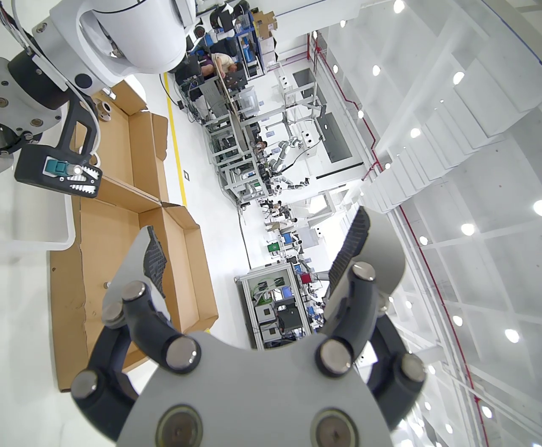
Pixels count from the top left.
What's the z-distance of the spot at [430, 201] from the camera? 395.2 centimeters
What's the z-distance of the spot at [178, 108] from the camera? 299.6 centimeters
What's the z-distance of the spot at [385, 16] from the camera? 336.6 centimeters
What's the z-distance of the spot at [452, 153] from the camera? 259.1 centimeters
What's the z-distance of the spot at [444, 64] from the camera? 259.0 centimeters
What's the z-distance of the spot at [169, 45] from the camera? 21.2 centimeters
